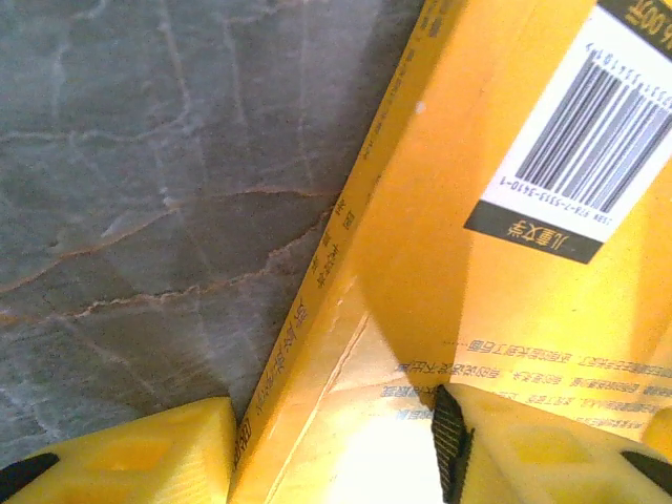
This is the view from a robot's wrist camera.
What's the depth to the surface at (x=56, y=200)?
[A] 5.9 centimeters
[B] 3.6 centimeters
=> A
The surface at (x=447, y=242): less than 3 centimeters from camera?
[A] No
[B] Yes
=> A
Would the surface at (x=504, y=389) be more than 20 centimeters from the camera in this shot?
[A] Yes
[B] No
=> B
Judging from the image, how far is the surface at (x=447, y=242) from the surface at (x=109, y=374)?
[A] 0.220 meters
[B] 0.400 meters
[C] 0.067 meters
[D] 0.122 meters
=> C
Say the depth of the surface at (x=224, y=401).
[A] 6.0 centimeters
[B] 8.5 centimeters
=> B
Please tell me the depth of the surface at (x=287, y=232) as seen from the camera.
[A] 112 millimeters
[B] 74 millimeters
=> B
